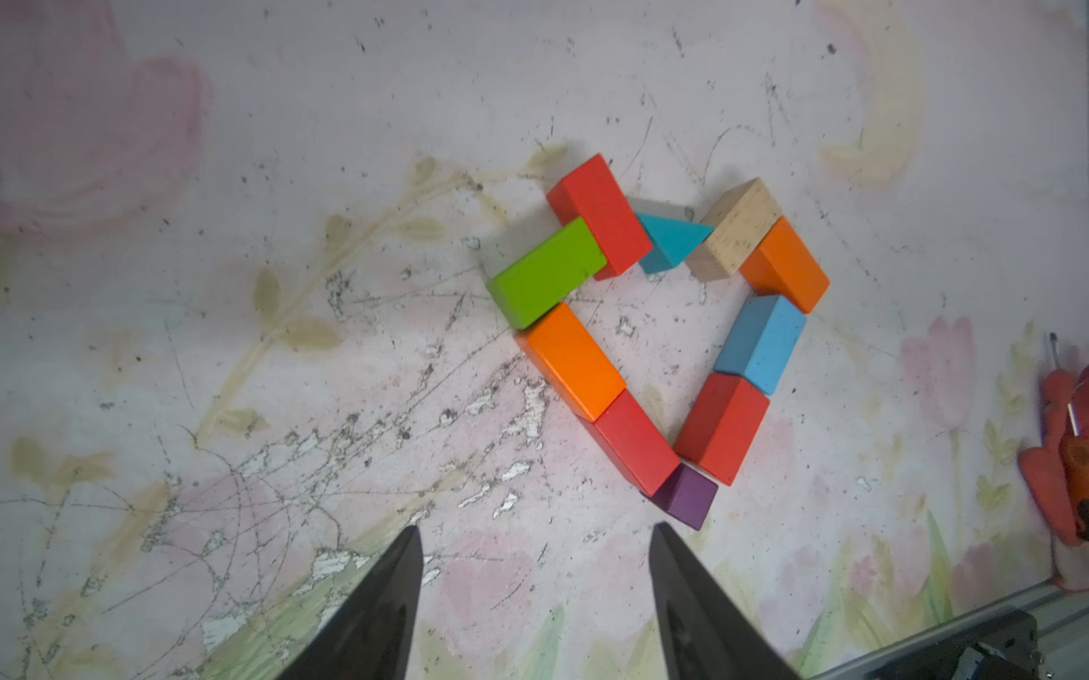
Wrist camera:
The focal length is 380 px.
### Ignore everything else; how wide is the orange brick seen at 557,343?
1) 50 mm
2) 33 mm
2

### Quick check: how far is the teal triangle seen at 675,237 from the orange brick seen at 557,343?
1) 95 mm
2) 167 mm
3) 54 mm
1

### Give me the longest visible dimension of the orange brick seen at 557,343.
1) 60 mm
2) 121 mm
1

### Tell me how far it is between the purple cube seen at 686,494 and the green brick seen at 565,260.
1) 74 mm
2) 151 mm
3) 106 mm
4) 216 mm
2

